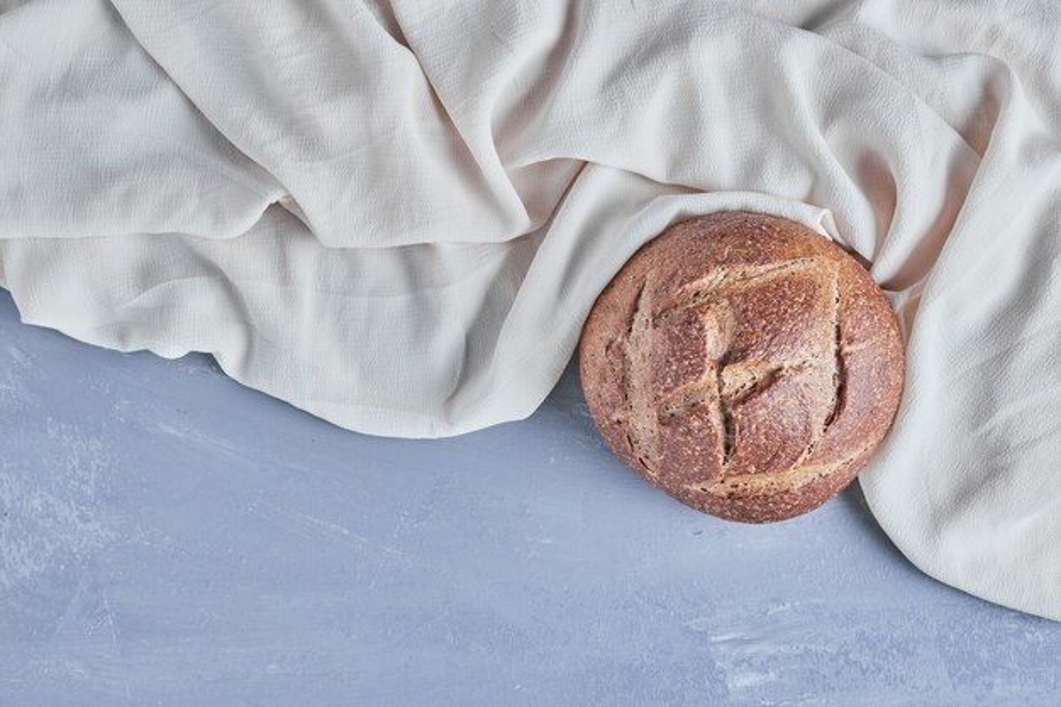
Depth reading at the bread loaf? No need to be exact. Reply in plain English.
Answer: I'd say 1114 mm.
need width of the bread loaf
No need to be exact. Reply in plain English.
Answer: I'd say 187 mm.
